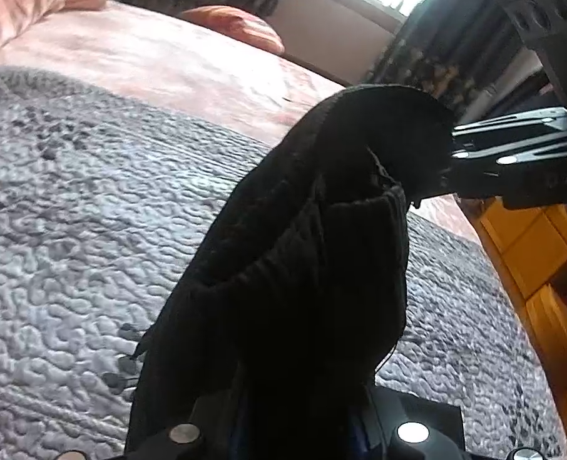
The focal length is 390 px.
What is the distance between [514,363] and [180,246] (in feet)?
2.224

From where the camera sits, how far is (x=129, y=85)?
0.765m

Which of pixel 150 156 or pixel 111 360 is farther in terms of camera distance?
pixel 150 156

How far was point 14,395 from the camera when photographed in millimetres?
266

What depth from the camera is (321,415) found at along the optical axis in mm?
107

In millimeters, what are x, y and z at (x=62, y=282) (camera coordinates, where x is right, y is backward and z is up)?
(-246, -372, -54)

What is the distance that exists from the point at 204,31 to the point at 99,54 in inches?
26.09

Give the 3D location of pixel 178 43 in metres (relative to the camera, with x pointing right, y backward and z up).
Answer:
(-0.347, -1.123, 0.618)

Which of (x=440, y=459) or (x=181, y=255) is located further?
(x=181, y=255)

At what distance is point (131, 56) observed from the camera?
890 mm

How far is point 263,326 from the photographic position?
0.111 metres

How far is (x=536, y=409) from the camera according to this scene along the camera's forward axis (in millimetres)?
572

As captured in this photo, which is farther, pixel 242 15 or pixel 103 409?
pixel 242 15

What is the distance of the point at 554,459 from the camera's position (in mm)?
491

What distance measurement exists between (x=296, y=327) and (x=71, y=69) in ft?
2.881

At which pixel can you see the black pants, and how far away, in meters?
(298,274), 0.108 meters

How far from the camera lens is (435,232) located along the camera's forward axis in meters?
0.896

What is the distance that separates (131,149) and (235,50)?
91.1cm
